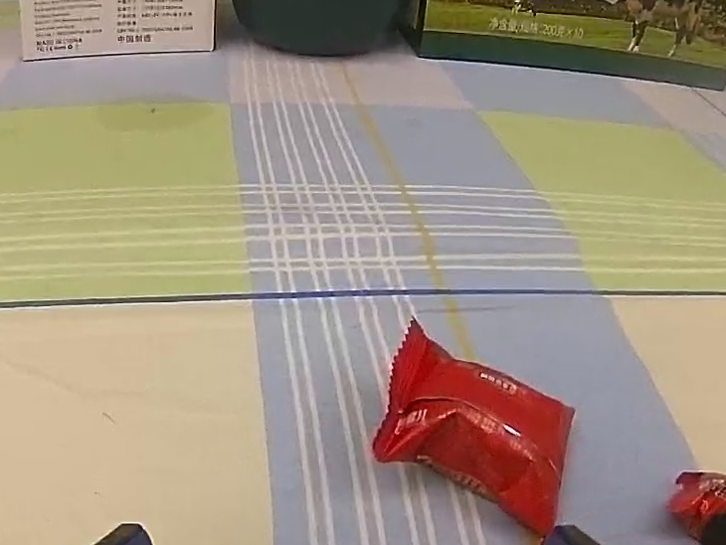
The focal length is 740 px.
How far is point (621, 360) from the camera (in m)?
0.275
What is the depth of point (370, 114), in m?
0.405
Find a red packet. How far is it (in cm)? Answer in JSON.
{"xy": [459, 420], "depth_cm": 20.5}
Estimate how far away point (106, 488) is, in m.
0.209
